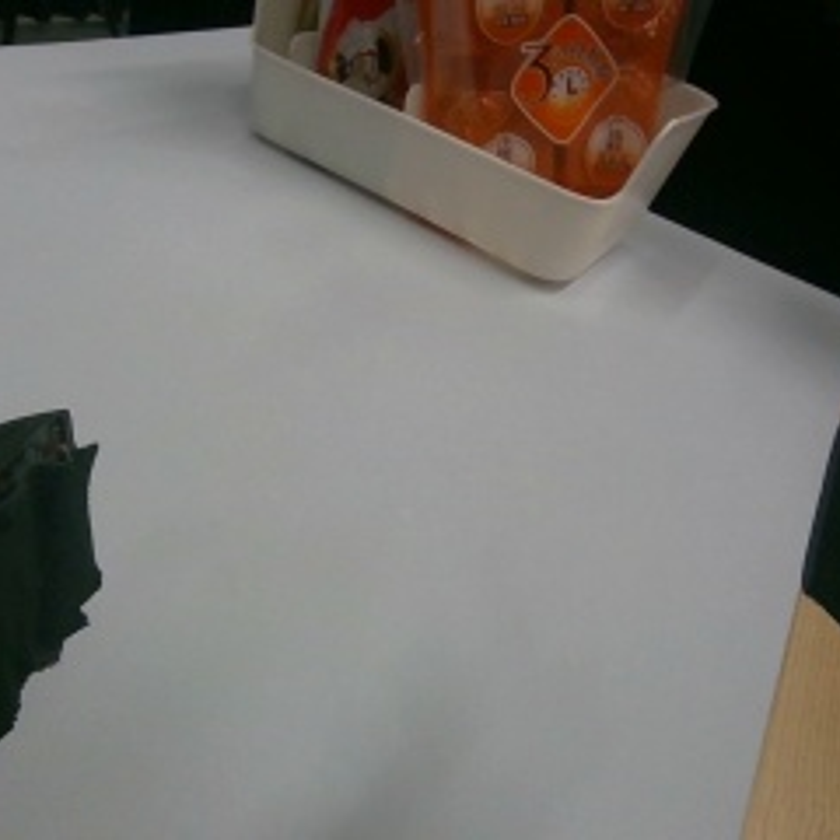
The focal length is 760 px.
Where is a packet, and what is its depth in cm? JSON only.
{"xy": [547, 68], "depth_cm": 36.1}
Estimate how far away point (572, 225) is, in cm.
36.1
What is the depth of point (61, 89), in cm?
42.5
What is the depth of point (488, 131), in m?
0.375
